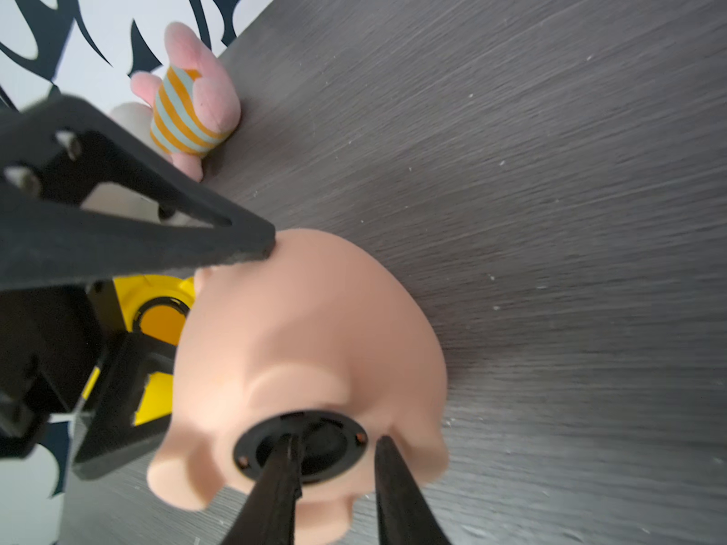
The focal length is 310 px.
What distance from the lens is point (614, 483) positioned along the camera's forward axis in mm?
123

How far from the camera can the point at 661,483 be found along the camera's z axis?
0.383 ft

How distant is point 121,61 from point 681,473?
2.187 feet

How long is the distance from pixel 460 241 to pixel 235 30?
435 mm

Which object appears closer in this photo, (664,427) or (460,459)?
(664,427)

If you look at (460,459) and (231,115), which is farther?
(231,115)

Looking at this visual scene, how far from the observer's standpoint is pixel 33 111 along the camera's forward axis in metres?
0.077

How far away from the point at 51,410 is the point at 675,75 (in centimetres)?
29.3

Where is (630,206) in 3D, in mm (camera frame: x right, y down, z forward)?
(112, -26, 136)

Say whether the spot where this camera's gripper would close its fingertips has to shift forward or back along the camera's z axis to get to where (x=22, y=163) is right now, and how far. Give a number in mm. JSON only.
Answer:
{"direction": "back", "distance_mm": 26}

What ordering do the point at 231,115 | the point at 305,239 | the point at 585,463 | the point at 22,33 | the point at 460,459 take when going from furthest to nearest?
the point at 22,33 → the point at 231,115 → the point at 460,459 → the point at 585,463 → the point at 305,239

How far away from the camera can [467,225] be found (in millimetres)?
173

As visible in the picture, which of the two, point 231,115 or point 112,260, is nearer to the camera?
point 112,260

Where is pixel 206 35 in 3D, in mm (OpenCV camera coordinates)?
(-217, -304, 410)

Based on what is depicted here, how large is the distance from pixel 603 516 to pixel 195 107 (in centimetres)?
38.4

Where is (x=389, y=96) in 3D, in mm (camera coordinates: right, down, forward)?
(18, -117, 221)

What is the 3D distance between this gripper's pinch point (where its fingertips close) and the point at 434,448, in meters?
0.028

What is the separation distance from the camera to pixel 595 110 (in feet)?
0.490

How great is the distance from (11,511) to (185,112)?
65.8 centimetres

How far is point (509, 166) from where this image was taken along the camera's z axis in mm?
166

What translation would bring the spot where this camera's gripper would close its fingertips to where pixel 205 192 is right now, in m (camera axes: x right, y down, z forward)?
(-0.048, -0.076, 0.004)

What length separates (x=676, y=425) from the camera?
117 mm

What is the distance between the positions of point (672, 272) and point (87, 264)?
0.634 feet

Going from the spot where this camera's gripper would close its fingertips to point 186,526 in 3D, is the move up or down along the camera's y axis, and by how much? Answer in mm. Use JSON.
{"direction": "down", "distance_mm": 167}

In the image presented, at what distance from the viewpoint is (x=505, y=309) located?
15.5 centimetres

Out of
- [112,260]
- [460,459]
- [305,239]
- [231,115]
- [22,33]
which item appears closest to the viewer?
[112,260]

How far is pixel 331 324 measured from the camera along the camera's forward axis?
0.090 m
